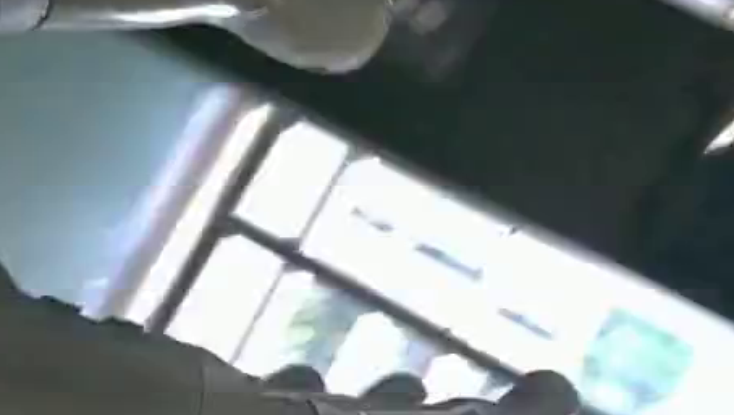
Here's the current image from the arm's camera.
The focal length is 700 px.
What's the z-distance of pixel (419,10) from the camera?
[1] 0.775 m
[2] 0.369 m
[2] 0.369 m
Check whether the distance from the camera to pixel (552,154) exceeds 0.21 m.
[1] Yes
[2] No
[1] Yes
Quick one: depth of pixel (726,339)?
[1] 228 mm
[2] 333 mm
[2] 333 mm
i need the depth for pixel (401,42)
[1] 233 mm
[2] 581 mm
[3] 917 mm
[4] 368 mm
[4] 368 mm
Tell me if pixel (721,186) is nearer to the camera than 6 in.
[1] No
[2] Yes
[1] No
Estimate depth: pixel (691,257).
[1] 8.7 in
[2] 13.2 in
[2] 13.2 in
